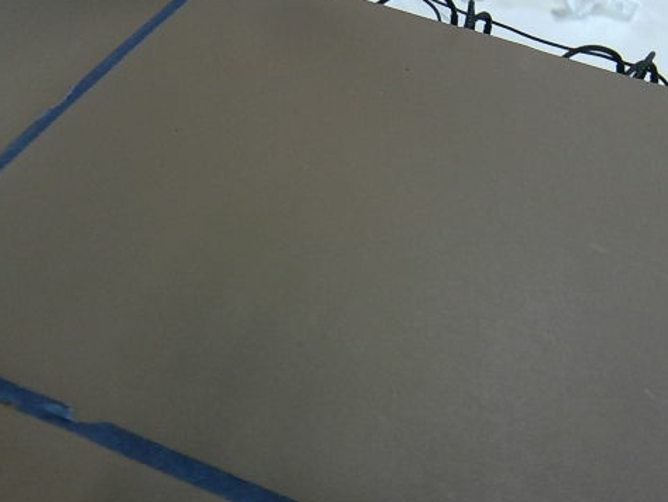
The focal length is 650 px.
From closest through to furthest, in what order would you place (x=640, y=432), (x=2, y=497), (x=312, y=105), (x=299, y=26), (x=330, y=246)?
(x=2, y=497) < (x=640, y=432) < (x=330, y=246) < (x=312, y=105) < (x=299, y=26)

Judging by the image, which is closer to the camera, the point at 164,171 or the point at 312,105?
the point at 164,171

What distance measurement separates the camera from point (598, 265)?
353 mm

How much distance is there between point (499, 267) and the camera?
1.141 ft

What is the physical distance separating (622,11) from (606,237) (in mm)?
416

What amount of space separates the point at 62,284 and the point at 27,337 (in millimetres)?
31

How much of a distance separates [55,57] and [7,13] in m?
0.061

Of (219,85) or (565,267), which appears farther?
(219,85)

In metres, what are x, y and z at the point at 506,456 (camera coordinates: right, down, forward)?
(0.076, 0.090, 0.289)

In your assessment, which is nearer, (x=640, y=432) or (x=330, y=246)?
(x=640, y=432)

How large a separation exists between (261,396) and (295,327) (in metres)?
0.039

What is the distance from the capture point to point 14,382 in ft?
0.965

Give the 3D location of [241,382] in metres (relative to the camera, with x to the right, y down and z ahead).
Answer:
(-0.042, 0.061, 0.301)

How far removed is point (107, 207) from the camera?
13.94 inches

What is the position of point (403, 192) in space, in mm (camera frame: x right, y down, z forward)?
(40, -34, 374)

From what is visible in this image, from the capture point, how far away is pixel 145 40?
437 millimetres

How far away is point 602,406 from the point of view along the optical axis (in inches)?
12.02

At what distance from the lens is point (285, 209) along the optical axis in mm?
362

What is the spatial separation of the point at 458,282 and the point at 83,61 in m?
0.278

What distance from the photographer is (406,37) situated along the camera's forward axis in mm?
459

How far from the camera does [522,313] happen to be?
33.2 centimetres

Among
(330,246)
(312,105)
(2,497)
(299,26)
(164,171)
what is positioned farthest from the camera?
(299,26)

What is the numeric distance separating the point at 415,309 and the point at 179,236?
12.9 cm
